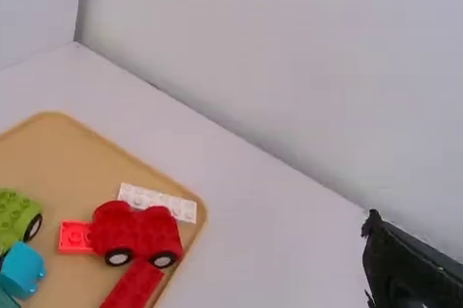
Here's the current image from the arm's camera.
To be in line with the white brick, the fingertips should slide 26 mm to the left.
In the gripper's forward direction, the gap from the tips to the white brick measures 287 mm.
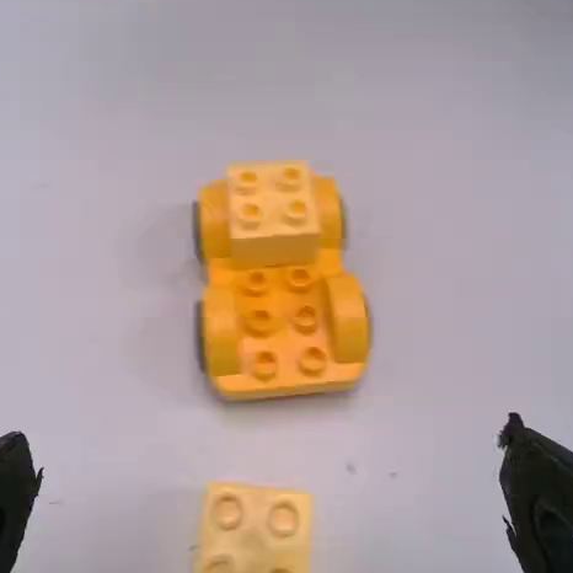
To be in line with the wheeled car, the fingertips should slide 5 mm to the right.
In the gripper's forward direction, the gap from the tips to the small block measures 18 mm.
